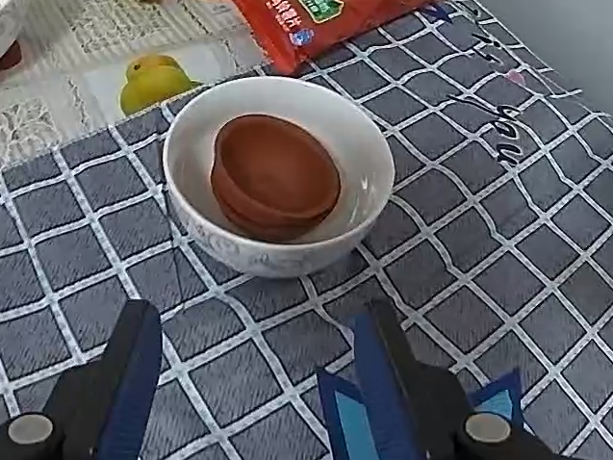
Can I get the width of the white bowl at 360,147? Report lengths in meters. roughly 0.123 m
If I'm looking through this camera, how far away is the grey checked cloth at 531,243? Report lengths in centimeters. roughly 35.3 cm
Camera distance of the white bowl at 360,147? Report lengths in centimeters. roughly 33.8 cm
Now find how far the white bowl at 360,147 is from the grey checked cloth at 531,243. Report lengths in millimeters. roughly 134 mm
